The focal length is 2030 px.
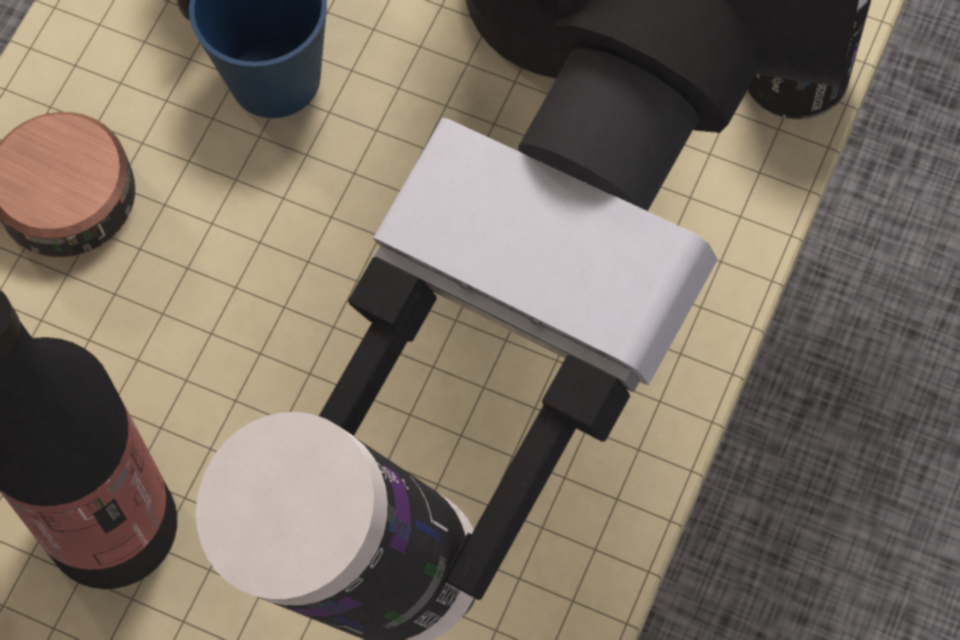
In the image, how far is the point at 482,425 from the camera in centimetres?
118.0

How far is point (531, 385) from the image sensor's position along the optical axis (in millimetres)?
1189

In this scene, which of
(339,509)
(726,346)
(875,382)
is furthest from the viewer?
(875,382)

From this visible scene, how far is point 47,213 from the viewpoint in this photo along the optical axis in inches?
47.36

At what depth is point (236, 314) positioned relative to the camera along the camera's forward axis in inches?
47.71

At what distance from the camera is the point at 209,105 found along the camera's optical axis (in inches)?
49.96

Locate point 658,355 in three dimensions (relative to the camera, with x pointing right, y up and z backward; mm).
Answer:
(70, -14, -799)

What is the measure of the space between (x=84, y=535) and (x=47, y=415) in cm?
12.5

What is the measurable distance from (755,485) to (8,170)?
0.88 meters

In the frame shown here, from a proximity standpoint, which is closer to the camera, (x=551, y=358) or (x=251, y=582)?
(x=251, y=582)

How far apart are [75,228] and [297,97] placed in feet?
0.52

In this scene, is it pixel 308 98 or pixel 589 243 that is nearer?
pixel 589 243

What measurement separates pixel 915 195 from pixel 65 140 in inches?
39.87

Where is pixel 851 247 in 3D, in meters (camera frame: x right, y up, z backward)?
(0.358, 0.070, -1.959)

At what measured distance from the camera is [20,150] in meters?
1.22

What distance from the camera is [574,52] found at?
823 millimetres

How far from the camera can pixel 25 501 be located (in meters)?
1.01
